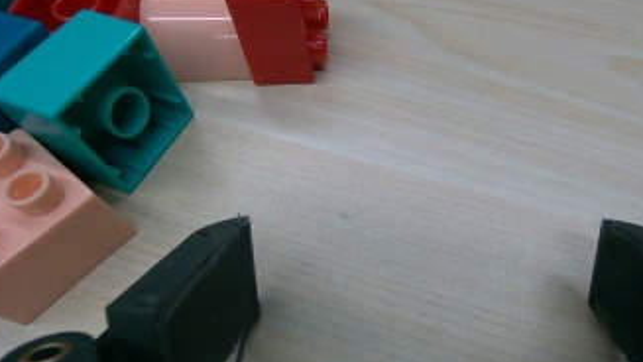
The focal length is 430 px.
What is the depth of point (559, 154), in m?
0.124
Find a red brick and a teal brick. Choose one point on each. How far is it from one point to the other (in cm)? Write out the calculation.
Red brick: pixel (286, 26), depth ≈ 11.9 cm
Teal brick: pixel (99, 99), depth ≈ 10.3 cm
Gap across the image ≈ 4.8 cm
Depth gap = 11.9 - 10.3 = 1.6 cm
Total distance = √(gap across the image² + depth gap²) = √(4.8² + 1.6²) = 5.1 cm
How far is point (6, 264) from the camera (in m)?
0.088
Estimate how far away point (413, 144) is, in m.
0.126
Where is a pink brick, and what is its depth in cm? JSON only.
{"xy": [20, 223], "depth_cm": 9.2}
